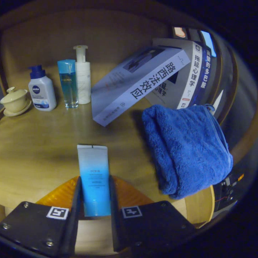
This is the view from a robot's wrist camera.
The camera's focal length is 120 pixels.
Need to know if the lidded cup at (15, 101) is further from the camera than the folded blue towel at (185, 148). yes
Checking: how far is the surface at (128, 136) from my camera right now (centimetres)? No need to be exact. Tell me briefly. 23 cm from the camera.
Of the lotion bottle at (41, 91) and the white pump bottle at (83, 77), is the latter farther from the camera? yes
When you look at this photo, can you tell me which of the two, the wooden countertop at (33, 143) or the blue bottle at (68, 84), is positioned farther away from the camera that took it? Tell me briefly. The blue bottle is deeper.
Which is farther out, the surface at (15, 79) or the surface at (176, 206)? Tell me briefly. The more distant is the surface at (15, 79).
Is the surface at (15, 126) nearer to the camera than the surface at (32, 113), or the other way round? Tell me briefly. The surface at (15, 126), by the look of it.
How far apart are the lotion bottle at (41, 91) and the blue bottle at (68, 84) in real space, point to point (centimetres)? No need to be exact. Tell me briefly. 7 cm
Tell me the distance between the camera and the leaning book at (131, 86). Use centimetres. No need to be exact. Tell me briefly. About 19 cm.
